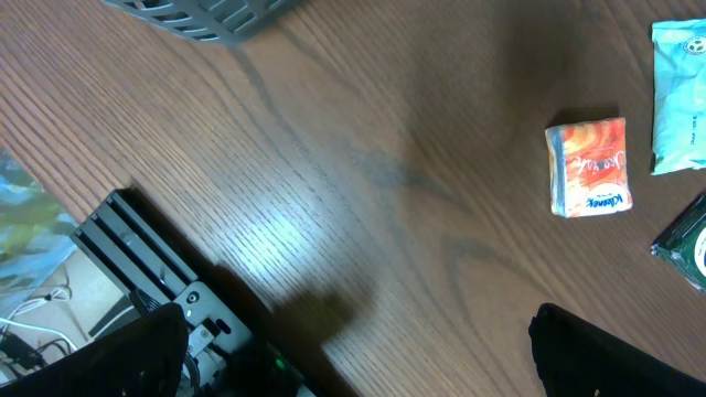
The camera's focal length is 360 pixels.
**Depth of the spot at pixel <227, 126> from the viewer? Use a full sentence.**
Relative to the camera, the spot at pixel <227, 126> sits at a depth of 31.5 cm.

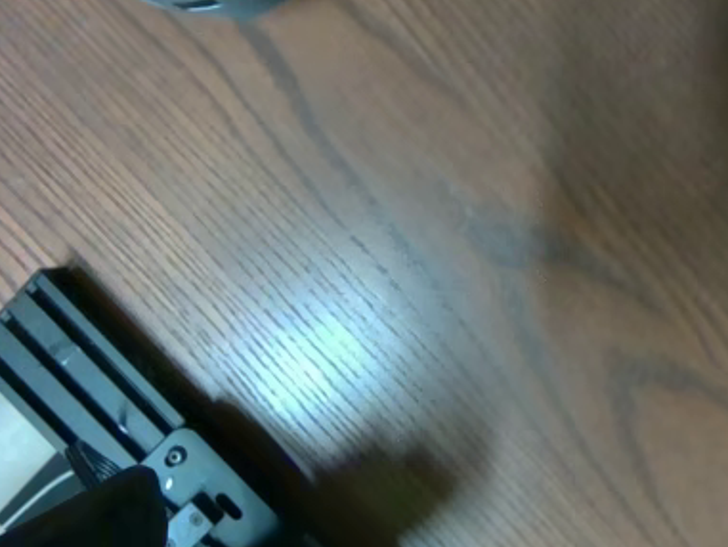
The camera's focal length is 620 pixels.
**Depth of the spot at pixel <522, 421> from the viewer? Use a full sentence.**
Relative to the camera, the spot at pixel <522, 421> sits at a depth of 30.7 cm.

